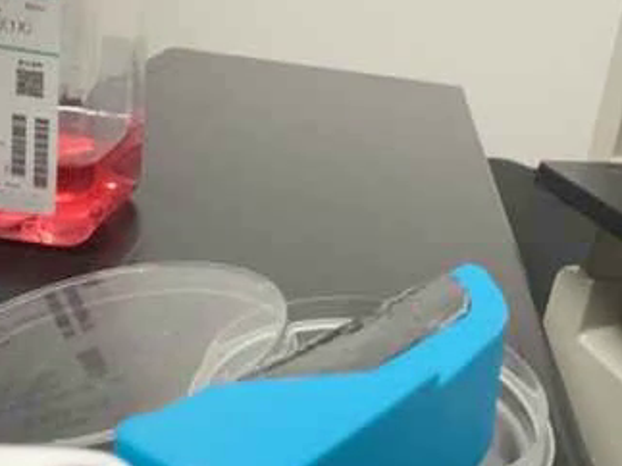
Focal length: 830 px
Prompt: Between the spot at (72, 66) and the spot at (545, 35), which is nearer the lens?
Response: spot at (72, 66)

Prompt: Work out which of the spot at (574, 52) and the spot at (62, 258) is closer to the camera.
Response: spot at (62, 258)

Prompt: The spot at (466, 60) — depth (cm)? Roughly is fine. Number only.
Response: 120

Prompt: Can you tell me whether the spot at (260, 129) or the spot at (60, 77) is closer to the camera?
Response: spot at (60, 77)

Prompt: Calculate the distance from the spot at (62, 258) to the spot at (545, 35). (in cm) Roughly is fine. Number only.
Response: 100

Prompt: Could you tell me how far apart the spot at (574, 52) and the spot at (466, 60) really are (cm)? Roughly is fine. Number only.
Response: 16

